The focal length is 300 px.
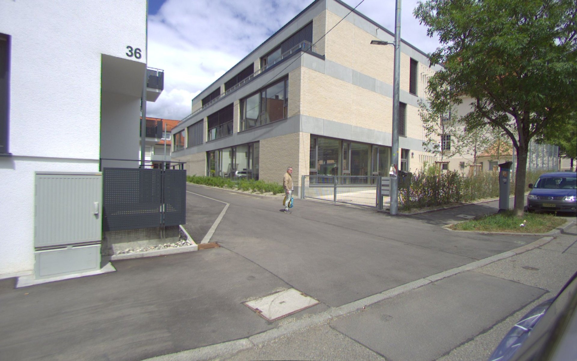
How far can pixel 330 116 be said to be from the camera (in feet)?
59.6

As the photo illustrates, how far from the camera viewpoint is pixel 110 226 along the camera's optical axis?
489cm

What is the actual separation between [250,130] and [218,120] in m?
7.71

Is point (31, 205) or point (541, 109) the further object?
point (541, 109)

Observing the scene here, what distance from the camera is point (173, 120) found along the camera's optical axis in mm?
60968

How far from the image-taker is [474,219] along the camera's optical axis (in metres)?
10.0

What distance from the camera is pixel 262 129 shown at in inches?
804

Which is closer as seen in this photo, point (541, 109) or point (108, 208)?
point (108, 208)

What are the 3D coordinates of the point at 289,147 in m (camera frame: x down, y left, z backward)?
(-1.68, -0.30, -17.48)

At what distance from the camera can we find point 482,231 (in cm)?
799

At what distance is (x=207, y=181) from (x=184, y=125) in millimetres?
17142

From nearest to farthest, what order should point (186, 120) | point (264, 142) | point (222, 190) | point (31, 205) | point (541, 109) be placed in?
point (31, 205) → point (541, 109) → point (264, 142) → point (222, 190) → point (186, 120)

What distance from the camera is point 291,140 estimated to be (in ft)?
56.9

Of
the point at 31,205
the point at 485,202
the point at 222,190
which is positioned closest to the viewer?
the point at 31,205

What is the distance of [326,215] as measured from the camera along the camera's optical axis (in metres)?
10.3

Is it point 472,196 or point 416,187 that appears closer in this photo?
point 416,187

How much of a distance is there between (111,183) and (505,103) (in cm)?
1166

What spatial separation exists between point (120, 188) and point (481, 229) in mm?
8801

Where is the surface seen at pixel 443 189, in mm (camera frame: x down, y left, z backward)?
(543, -7266, -13675)

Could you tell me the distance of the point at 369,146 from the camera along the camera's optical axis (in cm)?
2158

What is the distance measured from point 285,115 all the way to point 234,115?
748cm

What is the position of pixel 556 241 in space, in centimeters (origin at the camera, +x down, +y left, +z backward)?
(144, -638, -700)

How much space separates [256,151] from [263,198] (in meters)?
6.90
